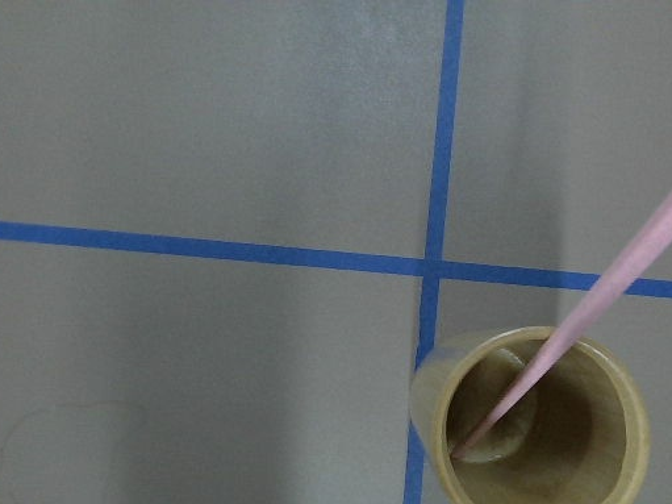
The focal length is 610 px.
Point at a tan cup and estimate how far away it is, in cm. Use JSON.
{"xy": [552, 477], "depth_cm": 28.6}
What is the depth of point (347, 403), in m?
0.347
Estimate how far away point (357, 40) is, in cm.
34.9
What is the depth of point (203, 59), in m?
0.343
